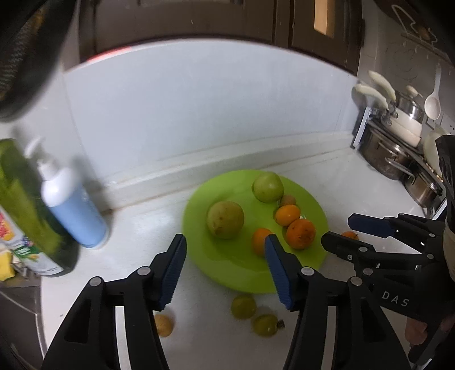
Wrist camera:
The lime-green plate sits 20.2 centimetres from the camera.
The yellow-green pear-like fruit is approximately 4.9 centimetres in width.
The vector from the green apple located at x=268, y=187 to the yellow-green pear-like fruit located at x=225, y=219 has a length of 9.4 centimetres.
